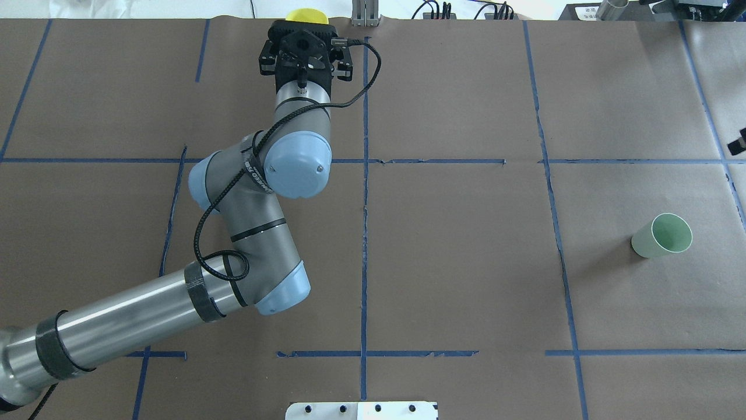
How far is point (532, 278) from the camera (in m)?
0.812
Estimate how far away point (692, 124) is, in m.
0.937
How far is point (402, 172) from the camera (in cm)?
89.0
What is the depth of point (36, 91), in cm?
94.8
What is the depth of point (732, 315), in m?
0.789
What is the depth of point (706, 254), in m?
0.829
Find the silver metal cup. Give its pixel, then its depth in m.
(605, 11), 1.079 m
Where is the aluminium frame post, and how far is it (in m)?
(365, 13), 0.993 m
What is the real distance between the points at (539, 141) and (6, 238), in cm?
113.8
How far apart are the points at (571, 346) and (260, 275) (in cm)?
59.6
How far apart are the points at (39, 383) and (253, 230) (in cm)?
29.1
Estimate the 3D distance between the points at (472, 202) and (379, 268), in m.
0.243
